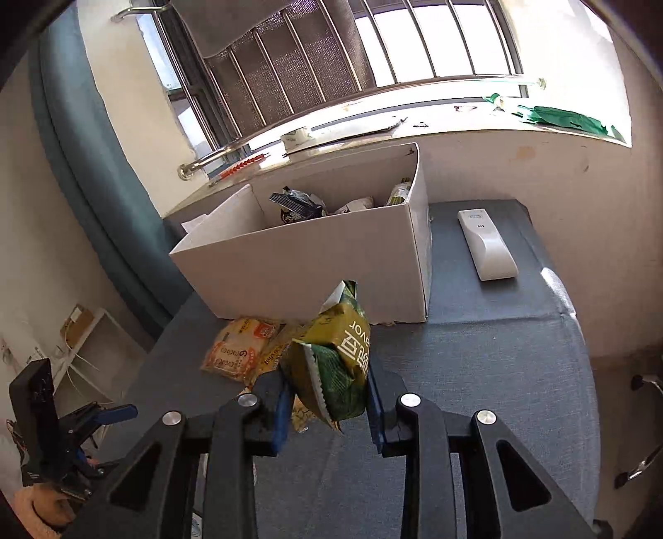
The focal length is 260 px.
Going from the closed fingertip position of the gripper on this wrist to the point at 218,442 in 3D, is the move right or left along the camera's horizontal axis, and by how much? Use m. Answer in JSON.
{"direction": "left", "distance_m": 0.031}

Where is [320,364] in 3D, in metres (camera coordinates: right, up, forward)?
(-0.002, -0.026, 0.083)

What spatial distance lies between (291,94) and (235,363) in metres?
0.880

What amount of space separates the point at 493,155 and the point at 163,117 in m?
1.003

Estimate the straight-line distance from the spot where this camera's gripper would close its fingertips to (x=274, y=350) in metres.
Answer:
0.131

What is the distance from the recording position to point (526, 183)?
30.3cm

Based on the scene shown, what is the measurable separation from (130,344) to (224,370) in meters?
0.916

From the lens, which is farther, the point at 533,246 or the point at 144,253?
the point at 144,253

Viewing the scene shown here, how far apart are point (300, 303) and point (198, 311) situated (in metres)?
0.229

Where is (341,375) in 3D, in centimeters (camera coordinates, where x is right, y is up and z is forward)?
(0.5, -3.2, 8.7)

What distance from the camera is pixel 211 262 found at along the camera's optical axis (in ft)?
0.836

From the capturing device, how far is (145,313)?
2.371 feet

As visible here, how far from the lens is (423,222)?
0.232 m

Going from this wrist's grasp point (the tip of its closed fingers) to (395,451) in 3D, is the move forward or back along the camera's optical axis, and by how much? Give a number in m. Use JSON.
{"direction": "back", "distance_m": 0.066}

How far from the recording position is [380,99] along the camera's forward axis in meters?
0.715

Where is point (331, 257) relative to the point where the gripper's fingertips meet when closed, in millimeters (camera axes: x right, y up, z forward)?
(3, 60, 73)

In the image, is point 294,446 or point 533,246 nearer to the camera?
point 294,446

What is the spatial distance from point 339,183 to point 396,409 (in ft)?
1.135

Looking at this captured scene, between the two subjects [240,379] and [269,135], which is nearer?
[240,379]

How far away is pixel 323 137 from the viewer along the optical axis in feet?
1.910

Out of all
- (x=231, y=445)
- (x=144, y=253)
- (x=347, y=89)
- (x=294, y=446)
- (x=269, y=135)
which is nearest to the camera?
(x=231, y=445)

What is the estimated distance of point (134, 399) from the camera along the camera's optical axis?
27.4cm

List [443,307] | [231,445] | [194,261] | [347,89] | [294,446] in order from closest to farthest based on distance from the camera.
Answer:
1. [231,445]
2. [294,446]
3. [443,307]
4. [194,261]
5. [347,89]

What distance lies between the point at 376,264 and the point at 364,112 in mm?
832

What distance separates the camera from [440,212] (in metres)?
0.362

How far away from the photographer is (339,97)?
0.676 meters

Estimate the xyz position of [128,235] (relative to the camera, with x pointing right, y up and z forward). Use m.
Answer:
(-0.544, 0.139, 0.533)
